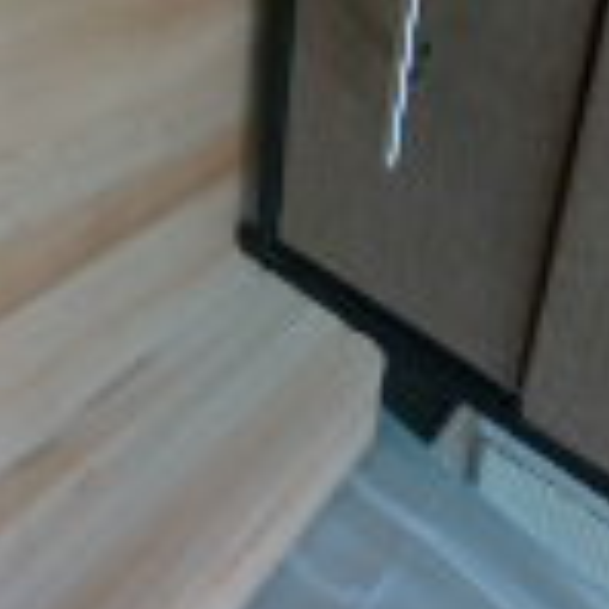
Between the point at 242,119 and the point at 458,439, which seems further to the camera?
the point at 458,439

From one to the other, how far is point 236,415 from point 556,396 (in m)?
0.309

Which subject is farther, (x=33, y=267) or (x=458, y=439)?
(x=458, y=439)

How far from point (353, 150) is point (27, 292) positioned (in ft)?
0.753

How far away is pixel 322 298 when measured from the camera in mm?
576

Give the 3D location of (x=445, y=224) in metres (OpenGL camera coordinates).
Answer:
(0.093, 0.039, -0.502)

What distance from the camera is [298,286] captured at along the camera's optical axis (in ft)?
1.932

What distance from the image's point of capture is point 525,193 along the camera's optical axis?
0.466 meters

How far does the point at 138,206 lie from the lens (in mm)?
517

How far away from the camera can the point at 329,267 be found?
0.572 metres

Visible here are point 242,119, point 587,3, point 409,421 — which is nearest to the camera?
point 587,3

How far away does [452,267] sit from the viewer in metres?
0.506

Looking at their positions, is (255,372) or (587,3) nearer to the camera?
(587,3)

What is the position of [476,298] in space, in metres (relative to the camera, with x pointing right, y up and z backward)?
(0.113, 0.003, -0.501)

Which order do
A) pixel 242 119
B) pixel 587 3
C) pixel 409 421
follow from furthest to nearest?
pixel 409 421 → pixel 242 119 → pixel 587 3

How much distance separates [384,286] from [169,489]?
0.754ft

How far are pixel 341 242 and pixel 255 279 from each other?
124 millimetres

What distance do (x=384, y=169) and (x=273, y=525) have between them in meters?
0.401

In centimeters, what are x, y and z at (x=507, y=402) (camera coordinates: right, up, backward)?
(13.3, -4.8, -50.6)

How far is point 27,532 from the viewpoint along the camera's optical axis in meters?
0.515

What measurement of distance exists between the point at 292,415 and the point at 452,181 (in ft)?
1.145

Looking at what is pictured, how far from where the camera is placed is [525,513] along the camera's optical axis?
112.3cm

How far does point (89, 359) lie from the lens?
0.520 meters
